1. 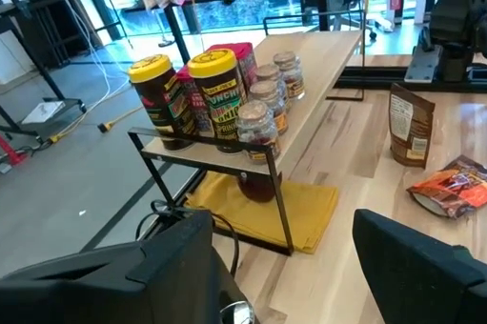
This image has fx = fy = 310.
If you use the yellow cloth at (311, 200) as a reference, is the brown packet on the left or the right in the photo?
right
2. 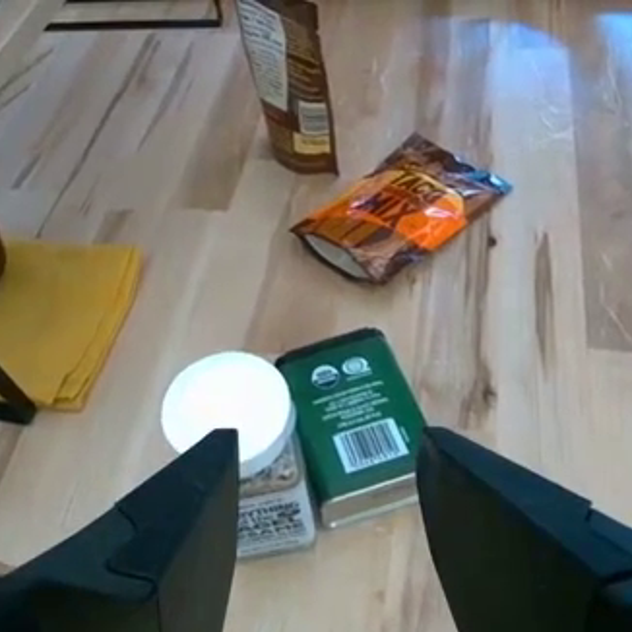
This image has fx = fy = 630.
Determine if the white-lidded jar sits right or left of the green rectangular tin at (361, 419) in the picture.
left
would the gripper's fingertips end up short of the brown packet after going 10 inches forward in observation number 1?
yes
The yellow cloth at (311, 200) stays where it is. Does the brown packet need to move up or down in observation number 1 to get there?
down
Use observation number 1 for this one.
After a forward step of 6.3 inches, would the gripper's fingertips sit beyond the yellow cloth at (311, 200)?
no
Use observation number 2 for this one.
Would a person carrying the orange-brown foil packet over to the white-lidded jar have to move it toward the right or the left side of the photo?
left
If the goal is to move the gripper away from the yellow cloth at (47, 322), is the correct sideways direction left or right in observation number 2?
right
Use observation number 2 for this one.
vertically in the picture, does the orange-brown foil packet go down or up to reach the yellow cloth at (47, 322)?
down
